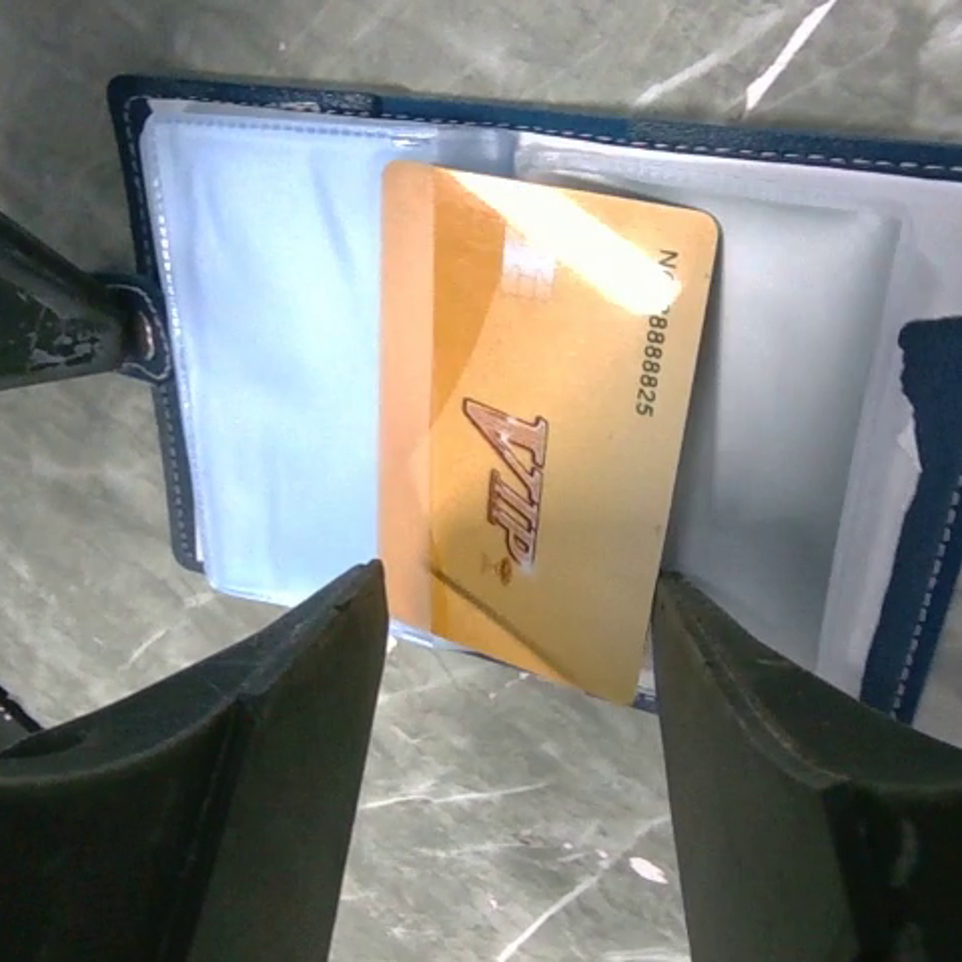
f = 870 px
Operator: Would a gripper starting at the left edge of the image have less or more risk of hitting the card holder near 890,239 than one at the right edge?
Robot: less
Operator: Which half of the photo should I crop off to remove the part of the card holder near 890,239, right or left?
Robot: right
